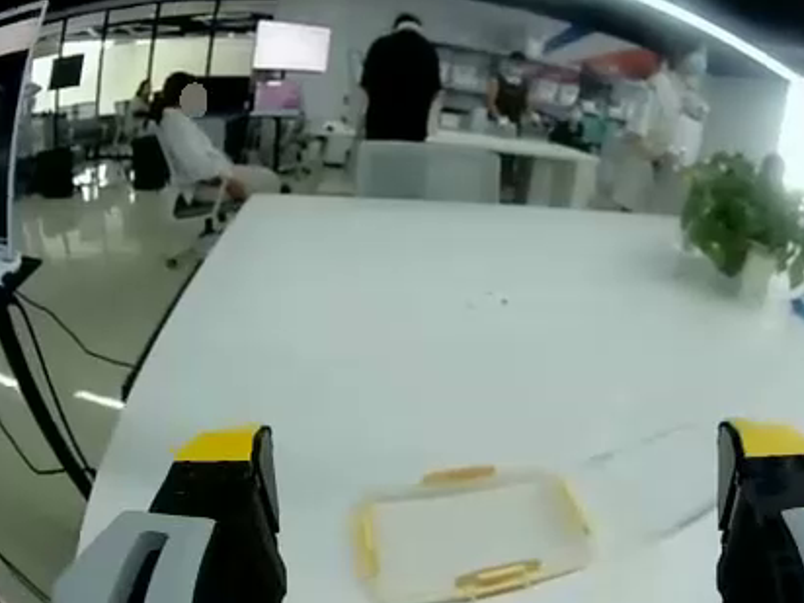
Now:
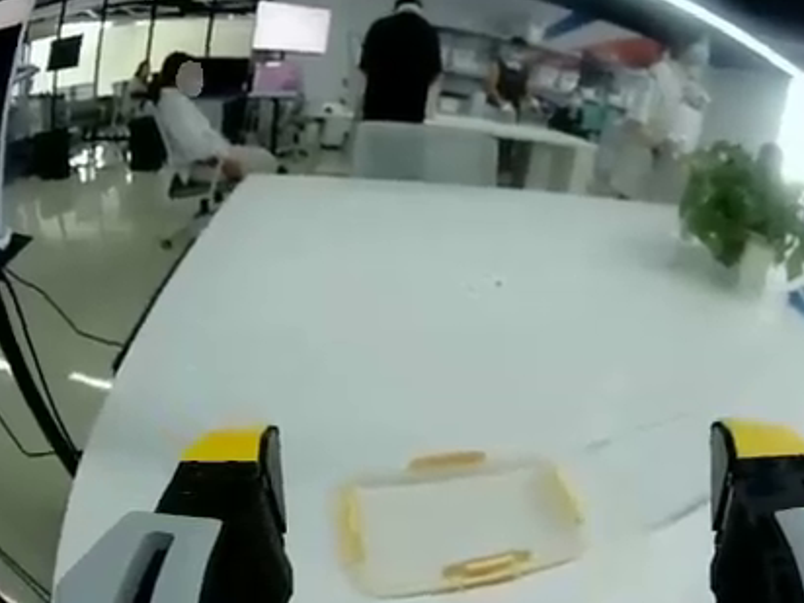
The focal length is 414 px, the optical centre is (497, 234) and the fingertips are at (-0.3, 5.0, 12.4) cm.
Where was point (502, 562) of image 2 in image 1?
[512, 572]
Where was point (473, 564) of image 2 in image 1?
[484, 574]
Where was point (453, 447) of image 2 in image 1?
[464, 463]
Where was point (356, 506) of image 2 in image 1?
[371, 522]
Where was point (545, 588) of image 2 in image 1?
[554, 596]
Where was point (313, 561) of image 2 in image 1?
[330, 576]
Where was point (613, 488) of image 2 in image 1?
[620, 499]
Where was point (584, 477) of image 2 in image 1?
[590, 488]
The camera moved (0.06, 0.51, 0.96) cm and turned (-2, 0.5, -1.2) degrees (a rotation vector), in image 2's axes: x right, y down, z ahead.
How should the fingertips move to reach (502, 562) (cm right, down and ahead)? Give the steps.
In image 1: (512, 572)
Lens distortion: too large to triangulate
Depth by eye ≈ 21.7 cm
Right of the camera ≈ 0.3 cm
Down from the camera ≈ 22.5 cm
From the fingertips = (right, down, depth) − fingertips = (0.3, 22.5, 21.7) − (-0.3, 5.0, 12.4) = (0.6, 17.5, 9.3) cm
Between the fingers? no
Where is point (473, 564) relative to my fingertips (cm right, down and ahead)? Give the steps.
In image 1: (484, 574)
Lens distortion: too large to triangulate
Depth by eye ≈ 21.1 cm
Right of the camera ≈ -1.6 cm
Down from the camera ≈ 22.1 cm
From the fingertips = (right, down, depth) − fingertips = (-1.6, 22.1, 21.1) − (-0.3, 5.0, 12.4) = (-1.3, 17.1, 8.7) cm
Between the fingers? no
